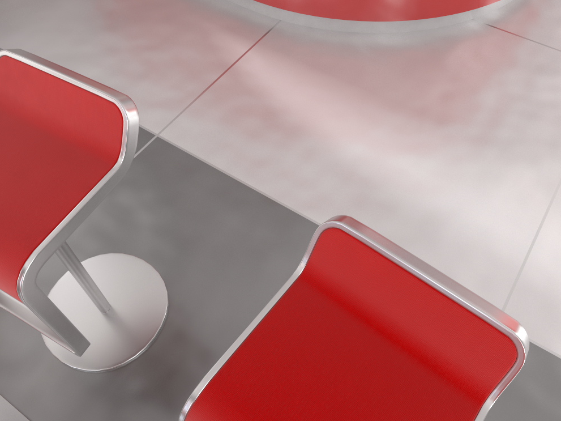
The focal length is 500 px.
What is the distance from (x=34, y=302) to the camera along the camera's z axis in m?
1.03

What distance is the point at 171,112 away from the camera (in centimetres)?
221

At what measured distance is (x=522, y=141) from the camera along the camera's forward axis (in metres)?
2.12

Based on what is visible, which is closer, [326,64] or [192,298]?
[192,298]

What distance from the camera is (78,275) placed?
1.45 meters

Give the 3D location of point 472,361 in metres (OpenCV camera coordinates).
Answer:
(0.31, 0.25, 0.82)

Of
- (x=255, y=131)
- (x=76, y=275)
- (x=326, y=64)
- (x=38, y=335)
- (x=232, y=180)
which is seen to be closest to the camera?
(x=76, y=275)

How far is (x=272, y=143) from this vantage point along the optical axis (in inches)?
83.1

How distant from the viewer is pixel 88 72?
7.73ft

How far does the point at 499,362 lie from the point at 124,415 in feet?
3.76

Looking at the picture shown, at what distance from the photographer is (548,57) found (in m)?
2.41

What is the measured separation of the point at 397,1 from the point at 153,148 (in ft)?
4.29

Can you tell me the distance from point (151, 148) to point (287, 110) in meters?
0.61

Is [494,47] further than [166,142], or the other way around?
[494,47]

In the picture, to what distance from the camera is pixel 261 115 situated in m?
2.20

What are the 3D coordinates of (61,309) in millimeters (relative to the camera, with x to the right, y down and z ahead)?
(-736, 333, 1685)

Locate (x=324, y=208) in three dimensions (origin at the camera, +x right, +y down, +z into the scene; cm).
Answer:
(17, -1, 193)

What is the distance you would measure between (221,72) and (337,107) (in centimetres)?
58

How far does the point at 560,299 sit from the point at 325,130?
3.57 ft

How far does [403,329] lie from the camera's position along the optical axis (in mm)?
871

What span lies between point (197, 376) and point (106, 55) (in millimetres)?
1638

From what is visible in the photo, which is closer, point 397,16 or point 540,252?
point 540,252

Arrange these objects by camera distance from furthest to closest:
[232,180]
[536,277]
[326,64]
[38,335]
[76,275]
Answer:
[326,64], [232,180], [536,277], [38,335], [76,275]
